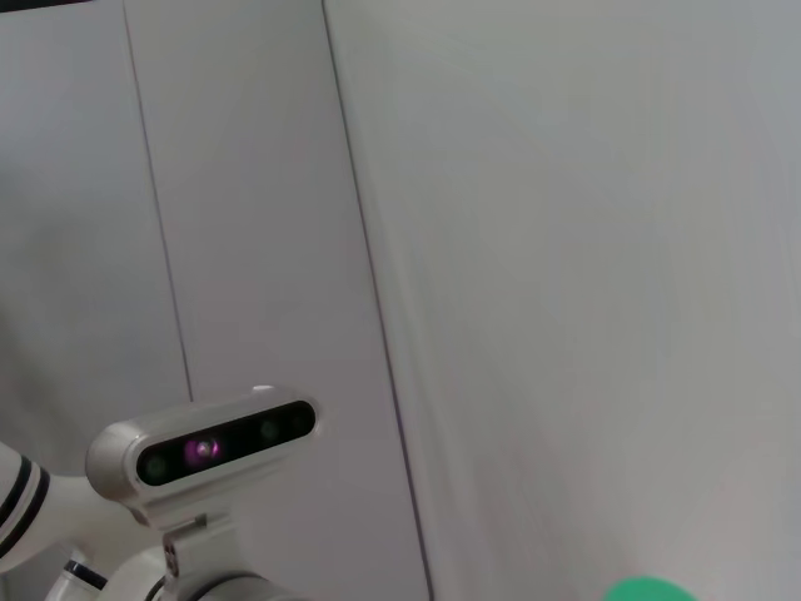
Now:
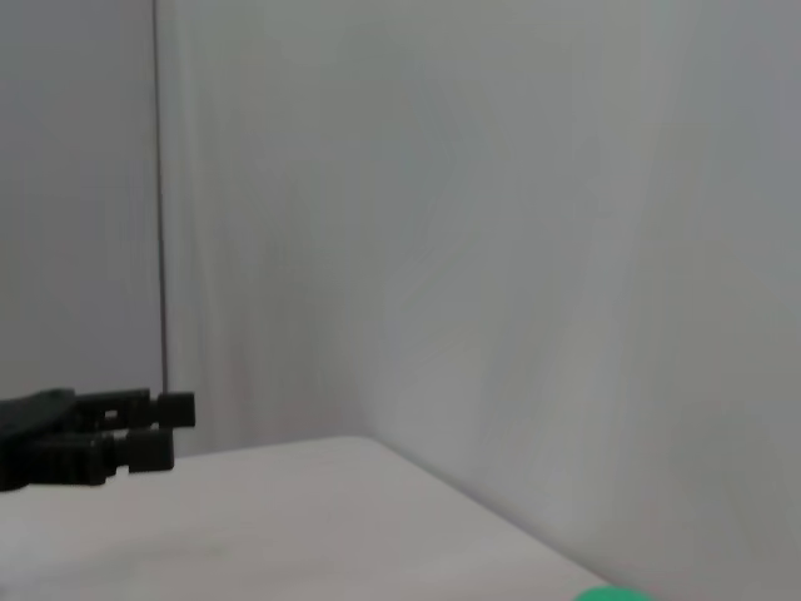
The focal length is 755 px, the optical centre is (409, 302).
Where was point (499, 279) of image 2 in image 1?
[770, 413]
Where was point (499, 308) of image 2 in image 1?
[777, 443]
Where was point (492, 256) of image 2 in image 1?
[755, 388]
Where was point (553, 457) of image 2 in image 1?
out of view
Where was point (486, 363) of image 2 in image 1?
[775, 504]
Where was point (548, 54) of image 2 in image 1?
[771, 182]
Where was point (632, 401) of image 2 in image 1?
out of view
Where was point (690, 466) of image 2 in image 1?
out of view
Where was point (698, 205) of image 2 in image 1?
out of view
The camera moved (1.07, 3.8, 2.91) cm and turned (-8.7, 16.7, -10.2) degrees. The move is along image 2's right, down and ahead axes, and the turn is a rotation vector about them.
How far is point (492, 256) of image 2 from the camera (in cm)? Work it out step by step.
Same point in image 1: (755, 388)
Lens distortion: small
Without the rotation = (755, 388) rotated by (8.7, -16.7, 10.2) degrees = (504, 306)
Parallax in y = 306 - 256 = 50 px
Pixels from centre = 306 - 302 = 4 px
Depth = (focal length * move down - pixels from centre * move ahead) / parallax = (755 * 3.8 - 4 * 2.91) / 50 = (2869 - 11.64) / 50 = 2857.36 / 50 = 57.1 cm
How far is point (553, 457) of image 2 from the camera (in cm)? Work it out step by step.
Same point in image 1: out of view, so can't triangulate
Estimated depth ≈ 54.5 cm
